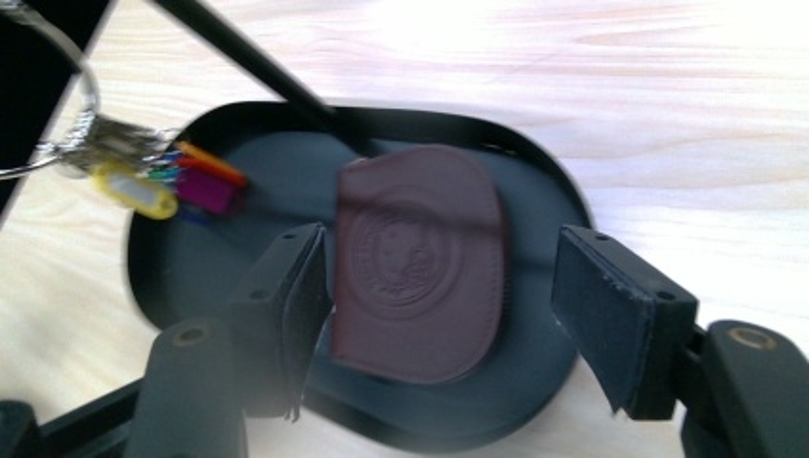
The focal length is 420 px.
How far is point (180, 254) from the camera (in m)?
0.298
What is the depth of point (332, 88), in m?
0.285
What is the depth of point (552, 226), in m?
0.194
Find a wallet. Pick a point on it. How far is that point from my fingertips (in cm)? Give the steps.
Where the fingertips would meet: pixel (436, 252), depth ≈ 11.2 cm
Wallet: pixel (418, 260), depth ≈ 18.9 cm
Ahead = object depth - fingertip depth = 18.9 - 11.2 = 7.7 cm
Right of the fingertips ≈ -0.2 cm
Down from the fingertips ≈ 0.8 cm
Straight-line distance = sqrt(ahead^2 + right^2 + down^2) = sqrt(7.7^2 + (-0.2)^2 + 0.8^2) = 7.7 cm
